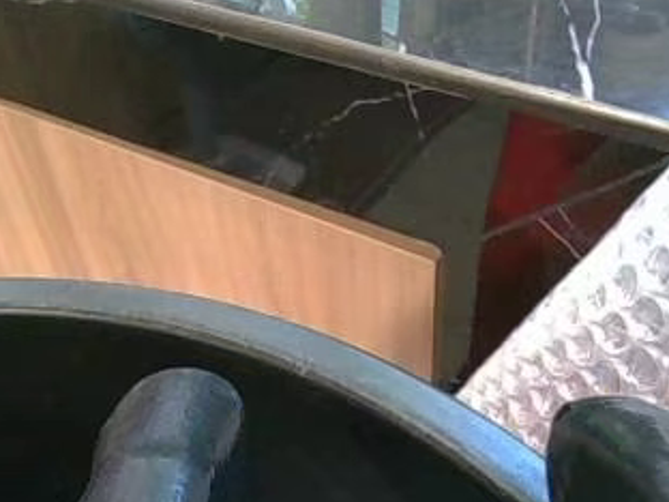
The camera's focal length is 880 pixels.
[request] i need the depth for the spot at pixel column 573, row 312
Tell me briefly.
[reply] The spot at pixel column 573, row 312 has a depth from the camera of 199 mm.
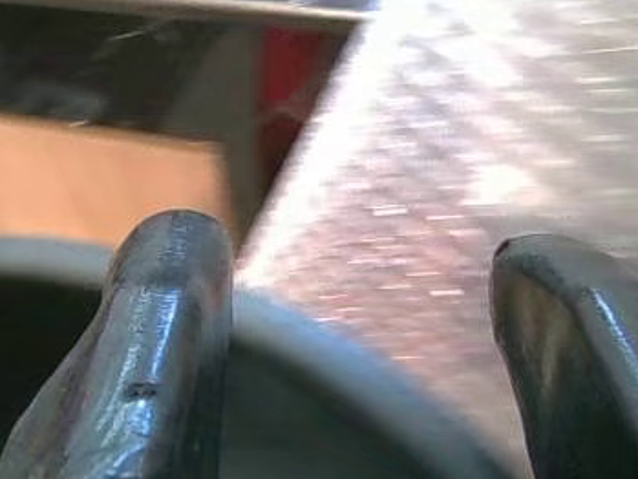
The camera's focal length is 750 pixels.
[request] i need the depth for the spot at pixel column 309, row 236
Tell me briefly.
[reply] The spot at pixel column 309, row 236 has a depth from the camera of 189 mm.
